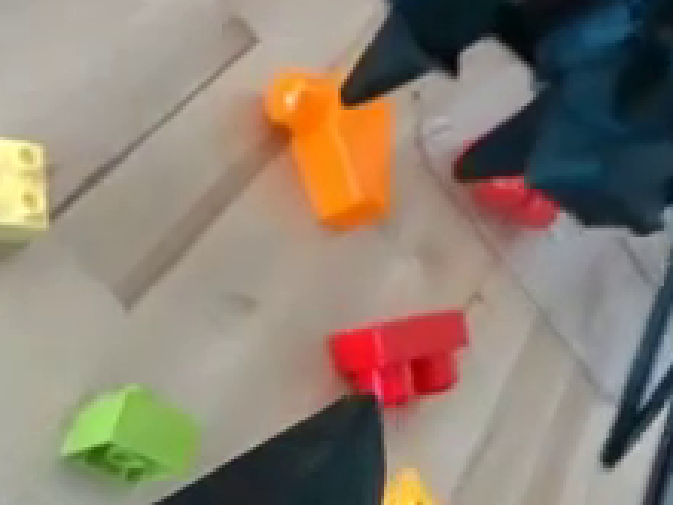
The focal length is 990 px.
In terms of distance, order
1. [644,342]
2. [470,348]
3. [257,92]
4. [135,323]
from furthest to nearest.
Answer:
[644,342] > [470,348] > [257,92] > [135,323]

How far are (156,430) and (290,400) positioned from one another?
92mm

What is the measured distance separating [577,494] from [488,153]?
218 mm

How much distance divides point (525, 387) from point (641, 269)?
0.175 m

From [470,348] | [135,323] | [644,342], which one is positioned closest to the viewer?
[135,323]

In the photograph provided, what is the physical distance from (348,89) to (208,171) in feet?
0.240

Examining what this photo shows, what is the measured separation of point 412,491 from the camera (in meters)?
0.454

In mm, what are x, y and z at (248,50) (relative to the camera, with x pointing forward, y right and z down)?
(493, -39, -96)

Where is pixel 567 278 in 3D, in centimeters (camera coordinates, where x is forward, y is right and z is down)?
(61.7, 14.7, 1.7)

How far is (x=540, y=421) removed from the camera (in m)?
0.558

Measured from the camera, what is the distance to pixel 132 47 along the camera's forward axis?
449 mm

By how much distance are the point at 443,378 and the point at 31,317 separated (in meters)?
0.186

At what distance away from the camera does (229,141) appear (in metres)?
0.469

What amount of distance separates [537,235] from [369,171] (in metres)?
0.170

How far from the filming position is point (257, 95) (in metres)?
0.489

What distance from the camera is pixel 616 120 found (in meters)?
0.343

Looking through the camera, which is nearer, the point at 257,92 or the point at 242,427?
the point at 242,427

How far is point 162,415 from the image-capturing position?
36.8 cm

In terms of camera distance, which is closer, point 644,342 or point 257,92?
point 257,92

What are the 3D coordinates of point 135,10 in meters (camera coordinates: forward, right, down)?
(0.456, -0.083, -0.104)

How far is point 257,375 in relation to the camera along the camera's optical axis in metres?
0.440

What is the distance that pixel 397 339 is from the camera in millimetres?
461

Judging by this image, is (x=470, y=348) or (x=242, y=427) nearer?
(x=242, y=427)
